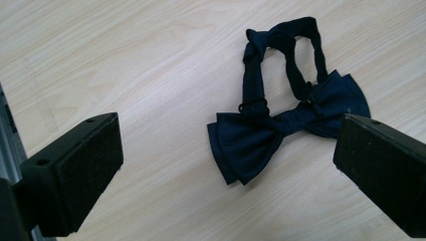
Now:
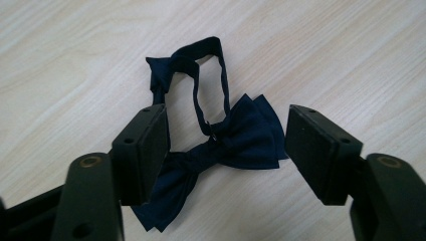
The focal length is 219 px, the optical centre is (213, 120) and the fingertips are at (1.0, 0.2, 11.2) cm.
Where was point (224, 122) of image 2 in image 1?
[315, 92]
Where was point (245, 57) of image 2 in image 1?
[333, 41]
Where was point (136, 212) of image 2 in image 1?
[219, 164]
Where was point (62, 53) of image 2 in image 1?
[168, 25]
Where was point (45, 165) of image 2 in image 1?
[141, 116]
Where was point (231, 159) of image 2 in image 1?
[319, 125]
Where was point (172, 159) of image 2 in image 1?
[263, 117]
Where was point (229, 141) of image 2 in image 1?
[319, 108]
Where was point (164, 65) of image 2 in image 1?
[263, 37]
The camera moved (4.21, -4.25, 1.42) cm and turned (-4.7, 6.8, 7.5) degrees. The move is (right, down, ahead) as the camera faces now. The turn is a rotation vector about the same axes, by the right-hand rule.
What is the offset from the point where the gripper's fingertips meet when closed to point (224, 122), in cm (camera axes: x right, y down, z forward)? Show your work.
Match in image 1: (315, 92)
Lens distortion: small
Without the rotation = (315, 92) rotated by (4.7, -6.8, -7.5) degrees = (281, 64)
Parallax in y = 64 - 122 = -58 px
Pixels from centre = 64 - 120 = -56 px
Depth = (focal length * move down - pixels from centre * move ahead) / parallax = (219 * (-4.25) - (-56) * 1.42) / (-58) = (-930.75 - (-79.52)) / (-58) = -851.23 / (-58) = 14.7 cm
Right of the camera = (x - centre x) * depth / focal length = (224 - 213) * 14.7 / 219 = 0.7 cm
Down from the camera = (y - centre y) * depth / focal length = (122 - 120) * 14.7 / 219 = 0.1 cm
From the fingertips = (right, down, depth) - fingertips = (0.7, 0.1, 14.7) - (1.0, 0.2, 11.2) = (-0.3, -0.1, 3.5) cm
Would closing now pinch that exact spot? no
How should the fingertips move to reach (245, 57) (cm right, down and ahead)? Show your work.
Match in image 1: (333, 41)
Lens distortion: small
Without the rotation = (333, 41) rotated by (4.7, -6.8, -7.5) degrees = (293, 12)
Parallax in x = 293 - 245 = 48 px
Pixels from centre = 293 - 213 = 80 px
Depth = (focal length * move right - pixels from centre * move ahead) / parallax = (219 * 4.21 - 80 * 1.42) / 48 = (921.99 - 113.6) / 48 = 808.39 / 48 = 16.8 cm
Right of the camera = (x - centre x) * depth / focal length = (245 - 213) * 16.8 / 219 = 2.5 cm
Down from the camera = (y - centre y) * depth / focal length = (57 - 120) * 16.8 / 219 = -4.8 cm
From the fingertips = (right, down, depth) - fingertips = (2.5, -4.8, 16.8) - (1.0, 0.2, 11.2) = (1.5, -5.0, 5.6) cm
Would closing now pinch that exact spot? no
